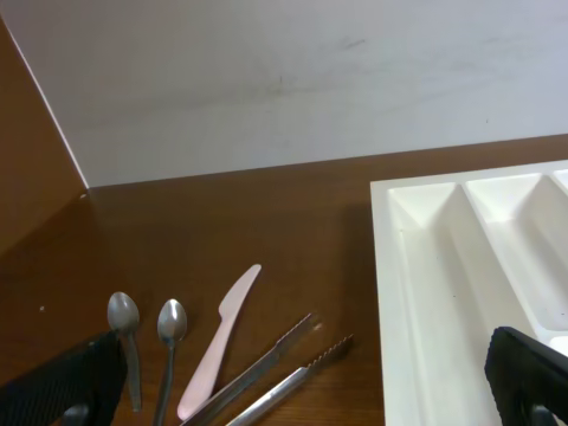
Question: With the camera turned upside down around its lens axis, which side of the spoon @ column 122, row 307 would the metal utensil @ column 335, row 353 be on, left or right?
Answer: Left.

Question: To set a block down between the metal utensil @ column 335, row 353 and the spoon @ column 122, row 307 in the image, which side of the spoon @ column 122, row 307 should it go on, left or right?
Answer: Right.

